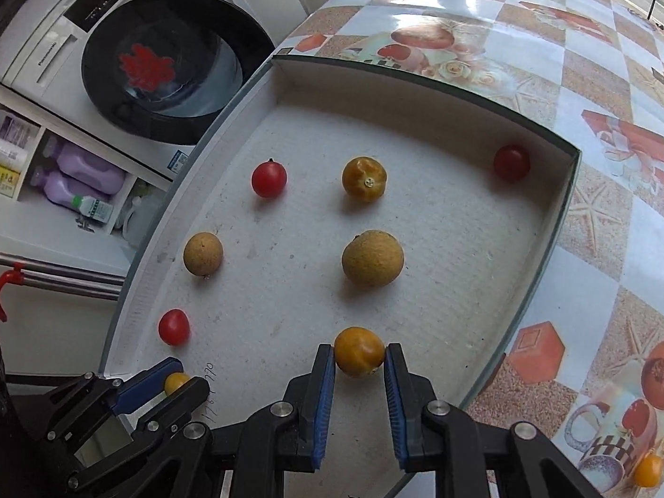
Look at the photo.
Input: What does the orange fruit measure across? A rough figure will do.
Output: 22mm
